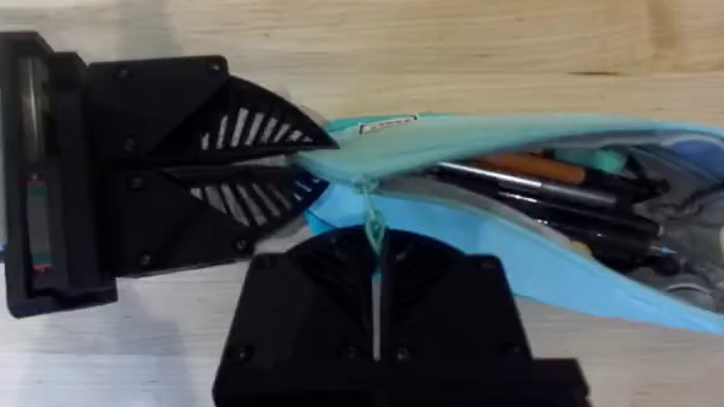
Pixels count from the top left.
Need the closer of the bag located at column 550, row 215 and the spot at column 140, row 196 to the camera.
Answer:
spot at column 140, row 196
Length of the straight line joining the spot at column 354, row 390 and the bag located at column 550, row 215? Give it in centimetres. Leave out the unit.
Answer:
17.9
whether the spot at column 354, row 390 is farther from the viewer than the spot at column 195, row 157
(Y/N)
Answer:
N
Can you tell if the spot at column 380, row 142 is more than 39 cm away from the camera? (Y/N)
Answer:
N
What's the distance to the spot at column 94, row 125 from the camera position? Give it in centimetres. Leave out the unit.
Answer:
17.2
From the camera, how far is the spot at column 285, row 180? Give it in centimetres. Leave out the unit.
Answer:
20.7
